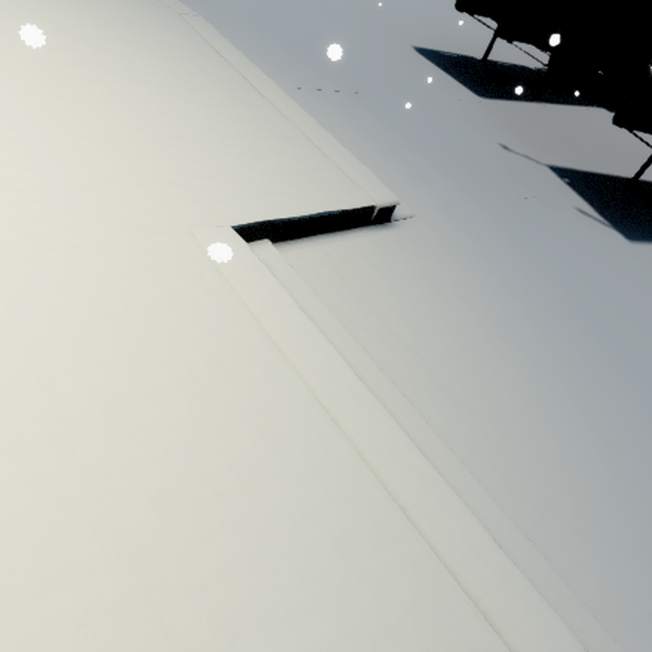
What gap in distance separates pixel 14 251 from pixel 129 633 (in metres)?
2.29

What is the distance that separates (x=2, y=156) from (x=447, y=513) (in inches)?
151

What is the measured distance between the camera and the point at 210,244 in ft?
11.7

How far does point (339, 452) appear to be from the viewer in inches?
106

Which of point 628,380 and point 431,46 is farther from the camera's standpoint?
point 431,46

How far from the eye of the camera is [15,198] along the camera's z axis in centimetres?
334

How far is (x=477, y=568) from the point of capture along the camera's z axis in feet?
7.83

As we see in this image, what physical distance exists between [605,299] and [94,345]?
18.0 ft

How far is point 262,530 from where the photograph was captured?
89.2 inches

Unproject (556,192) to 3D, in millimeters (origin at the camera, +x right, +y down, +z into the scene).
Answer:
(3787, -2183, 7598)

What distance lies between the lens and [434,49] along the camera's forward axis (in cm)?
1164

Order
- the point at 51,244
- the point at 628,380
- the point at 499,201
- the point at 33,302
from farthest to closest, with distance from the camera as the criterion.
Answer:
1. the point at 499,201
2. the point at 628,380
3. the point at 51,244
4. the point at 33,302

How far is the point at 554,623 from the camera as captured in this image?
7.53ft

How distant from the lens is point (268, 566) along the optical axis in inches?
84.9

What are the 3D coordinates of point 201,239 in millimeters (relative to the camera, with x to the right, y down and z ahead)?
(-894, -622, 3577)

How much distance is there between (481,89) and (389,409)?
32.1 ft

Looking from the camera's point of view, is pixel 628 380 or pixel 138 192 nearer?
pixel 138 192

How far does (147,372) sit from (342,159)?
3420mm

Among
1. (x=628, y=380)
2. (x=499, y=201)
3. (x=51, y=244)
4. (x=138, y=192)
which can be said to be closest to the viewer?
(x=51, y=244)

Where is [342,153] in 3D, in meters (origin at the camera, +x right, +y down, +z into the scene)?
(0.20, -1.89, 5.32)

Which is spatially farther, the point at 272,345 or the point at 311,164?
the point at 311,164

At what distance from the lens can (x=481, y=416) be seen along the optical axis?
3.59 m

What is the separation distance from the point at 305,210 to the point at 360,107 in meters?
3.82
